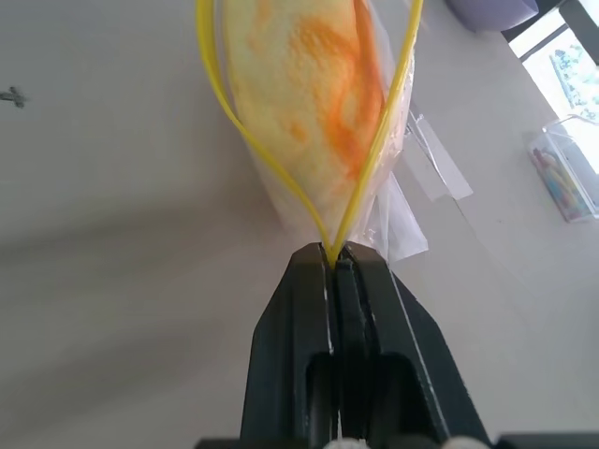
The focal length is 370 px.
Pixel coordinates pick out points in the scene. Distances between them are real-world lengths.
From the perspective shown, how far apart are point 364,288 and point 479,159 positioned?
0.895 ft

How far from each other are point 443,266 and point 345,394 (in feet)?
0.511

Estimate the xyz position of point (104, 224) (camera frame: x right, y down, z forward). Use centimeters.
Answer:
(-5.7, 0.0, 11.1)

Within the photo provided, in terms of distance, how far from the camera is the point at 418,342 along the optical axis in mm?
62

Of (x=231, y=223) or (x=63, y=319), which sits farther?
(x=231, y=223)

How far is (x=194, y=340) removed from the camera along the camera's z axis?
0.355 ft

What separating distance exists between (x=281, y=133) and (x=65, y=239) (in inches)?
2.66

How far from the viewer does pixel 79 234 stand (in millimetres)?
106

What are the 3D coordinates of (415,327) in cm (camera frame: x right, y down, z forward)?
(2.1, 1.8, 6.5)

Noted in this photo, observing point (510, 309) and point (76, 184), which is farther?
point (510, 309)

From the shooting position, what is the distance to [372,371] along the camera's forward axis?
6.3 centimetres

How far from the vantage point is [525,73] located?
516 mm

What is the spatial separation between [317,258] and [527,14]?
477 mm

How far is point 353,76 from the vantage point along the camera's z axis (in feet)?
0.340

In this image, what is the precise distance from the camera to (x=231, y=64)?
11.0 centimetres

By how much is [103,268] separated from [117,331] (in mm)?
19

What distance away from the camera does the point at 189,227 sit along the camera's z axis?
0.125 metres

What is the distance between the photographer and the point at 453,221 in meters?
0.231

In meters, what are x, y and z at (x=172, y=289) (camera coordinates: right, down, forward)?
(-0.037, 0.020, 0.113)

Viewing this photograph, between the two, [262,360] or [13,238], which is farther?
[13,238]

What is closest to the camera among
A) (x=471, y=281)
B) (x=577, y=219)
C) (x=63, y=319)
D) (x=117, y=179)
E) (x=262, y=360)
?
(x=262, y=360)

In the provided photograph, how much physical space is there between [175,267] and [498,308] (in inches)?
7.53

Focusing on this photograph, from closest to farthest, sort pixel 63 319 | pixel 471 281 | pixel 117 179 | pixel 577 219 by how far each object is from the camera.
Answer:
pixel 63 319 → pixel 117 179 → pixel 471 281 → pixel 577 219
